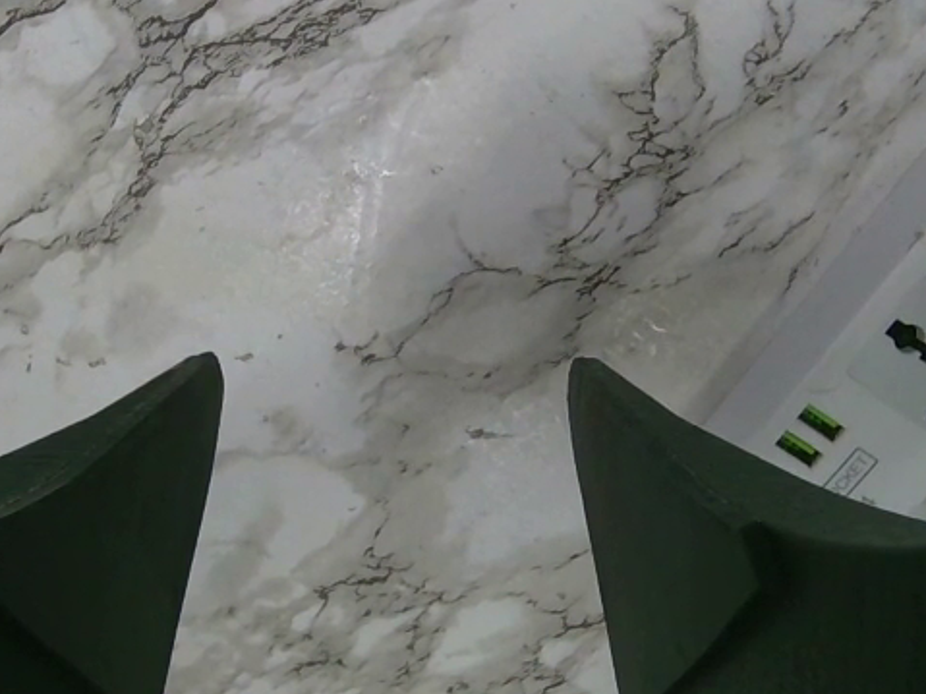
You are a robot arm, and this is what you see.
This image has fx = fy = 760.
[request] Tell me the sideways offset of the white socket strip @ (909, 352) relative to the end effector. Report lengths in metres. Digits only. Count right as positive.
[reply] 0.136
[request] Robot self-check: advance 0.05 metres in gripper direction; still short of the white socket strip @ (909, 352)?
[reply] no
